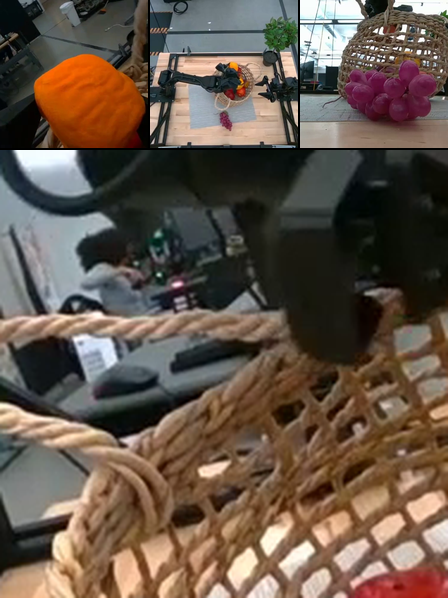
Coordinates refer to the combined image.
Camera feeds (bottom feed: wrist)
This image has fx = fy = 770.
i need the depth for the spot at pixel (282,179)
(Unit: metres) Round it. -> About 0.28 metres from the camera.
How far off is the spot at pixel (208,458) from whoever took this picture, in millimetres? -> About 317 millimetres from the camera.
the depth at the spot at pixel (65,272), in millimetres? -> Around 5280 millimetres.
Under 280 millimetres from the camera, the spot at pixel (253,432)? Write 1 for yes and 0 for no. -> 0
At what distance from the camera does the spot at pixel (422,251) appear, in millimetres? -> Roughly 239 millimetres.
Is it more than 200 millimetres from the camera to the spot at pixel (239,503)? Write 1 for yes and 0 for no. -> 1
